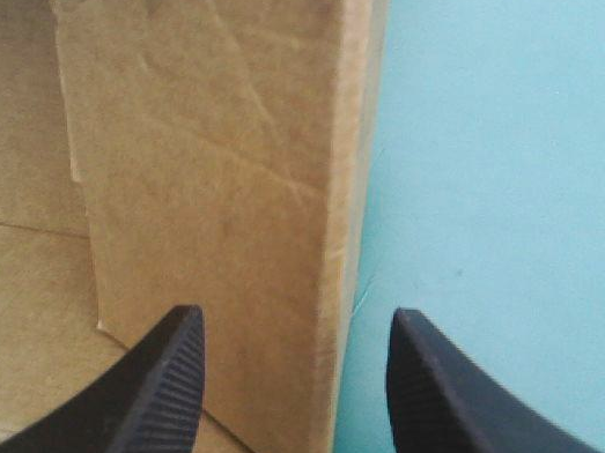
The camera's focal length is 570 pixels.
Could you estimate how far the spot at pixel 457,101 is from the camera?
Approx. 278 mm.
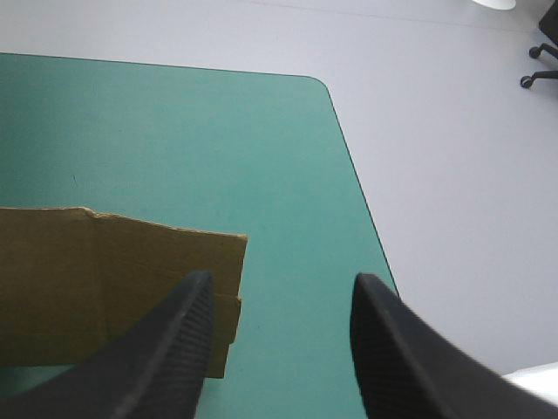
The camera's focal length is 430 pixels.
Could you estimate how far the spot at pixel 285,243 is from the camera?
Approx. 495 mm.
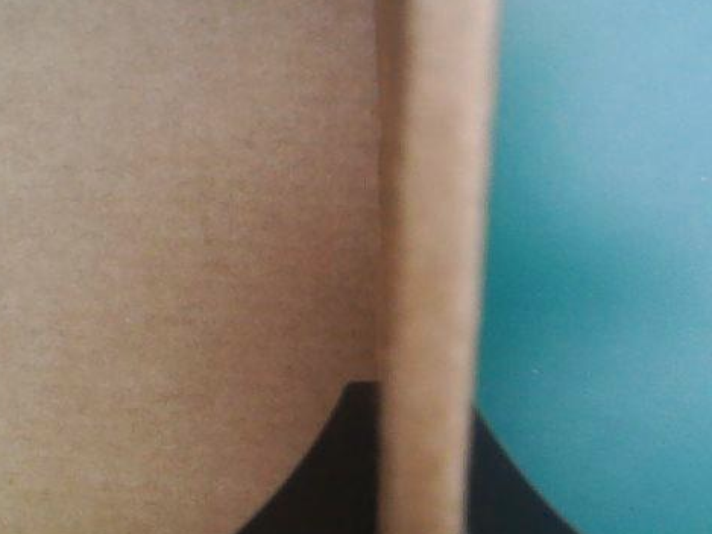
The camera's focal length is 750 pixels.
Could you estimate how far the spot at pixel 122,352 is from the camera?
Approx. 163 mm.
